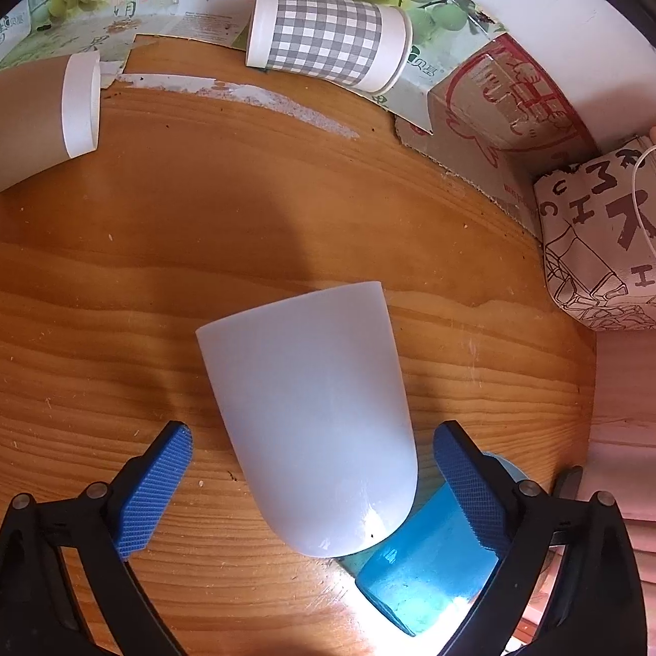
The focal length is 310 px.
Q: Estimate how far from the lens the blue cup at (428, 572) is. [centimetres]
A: roughly 10.7 centimetres
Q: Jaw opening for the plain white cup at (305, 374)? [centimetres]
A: roughly 5.8 centimetres
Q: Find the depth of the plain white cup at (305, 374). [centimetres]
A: roughly 8.2 centimetres
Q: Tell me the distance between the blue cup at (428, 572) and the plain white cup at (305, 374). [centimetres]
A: roughly 11.8 centimetres
